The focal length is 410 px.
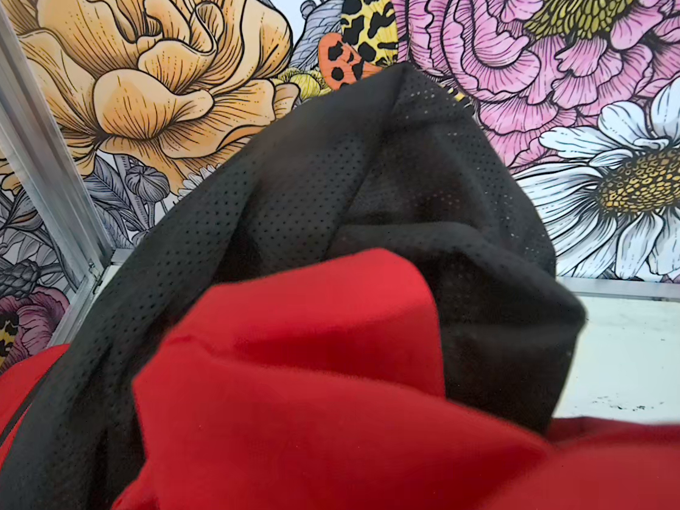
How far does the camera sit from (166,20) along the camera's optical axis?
13.68 inches

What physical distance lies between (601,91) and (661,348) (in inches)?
10.61

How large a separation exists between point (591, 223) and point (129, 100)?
1.711 feet

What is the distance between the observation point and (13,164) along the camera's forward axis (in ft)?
1.282

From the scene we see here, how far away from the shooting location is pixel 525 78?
0.381 m

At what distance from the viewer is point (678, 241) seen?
51.1cm

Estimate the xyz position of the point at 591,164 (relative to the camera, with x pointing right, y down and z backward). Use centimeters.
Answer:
(25.6, -8.7, -44.0)

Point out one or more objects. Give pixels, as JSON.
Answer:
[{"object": "large bright red cloth", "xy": [374, 465]}, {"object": "black perforated mesh cloth", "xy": [311, 198]}]

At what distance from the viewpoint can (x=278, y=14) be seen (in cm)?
34.7

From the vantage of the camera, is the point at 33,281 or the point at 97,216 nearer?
the point at 33,281

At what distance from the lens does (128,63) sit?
372mm

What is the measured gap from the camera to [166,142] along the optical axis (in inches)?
16.96

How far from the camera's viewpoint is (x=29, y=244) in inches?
16.75

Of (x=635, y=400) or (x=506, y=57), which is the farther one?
(x=635, y=400)

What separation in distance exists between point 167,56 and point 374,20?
0.191 meters

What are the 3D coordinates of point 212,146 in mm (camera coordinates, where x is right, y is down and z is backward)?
(-141, -110, -436)

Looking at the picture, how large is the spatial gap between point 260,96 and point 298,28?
7.1cm

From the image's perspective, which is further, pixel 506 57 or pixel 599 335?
pixel 599 335
